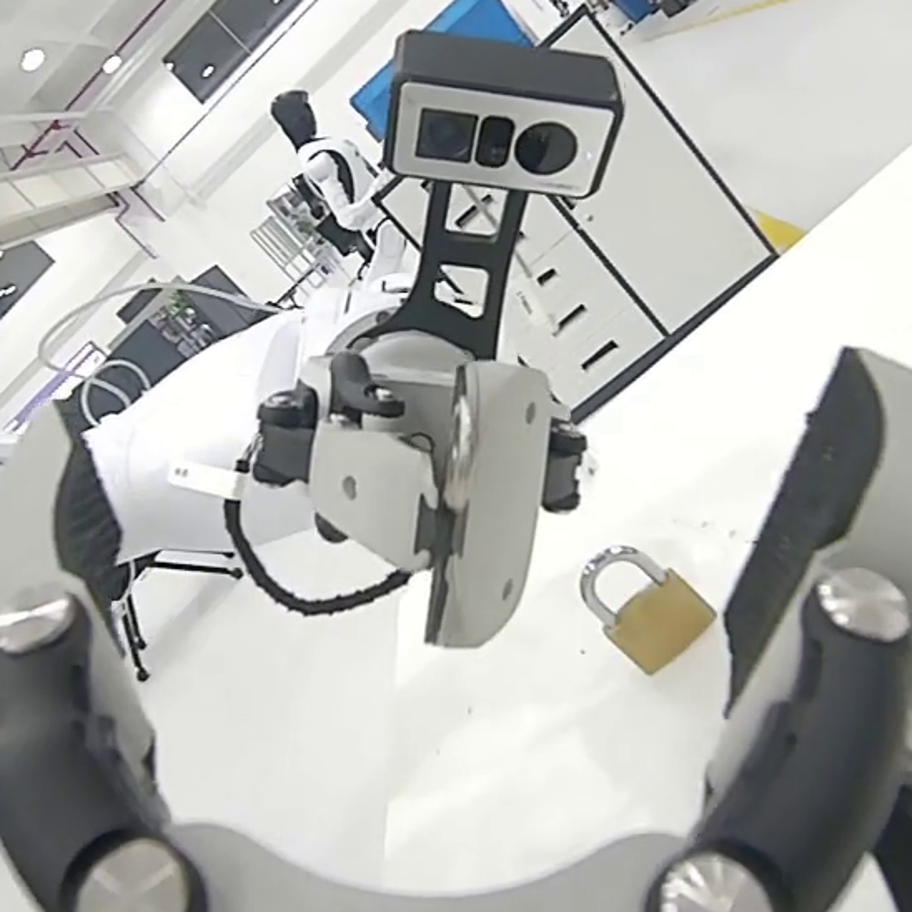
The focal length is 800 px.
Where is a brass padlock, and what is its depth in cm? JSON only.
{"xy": [661, 618], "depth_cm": 36.4}
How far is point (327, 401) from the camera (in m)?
0.220
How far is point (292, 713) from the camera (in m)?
2.450
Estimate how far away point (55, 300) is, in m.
5.623
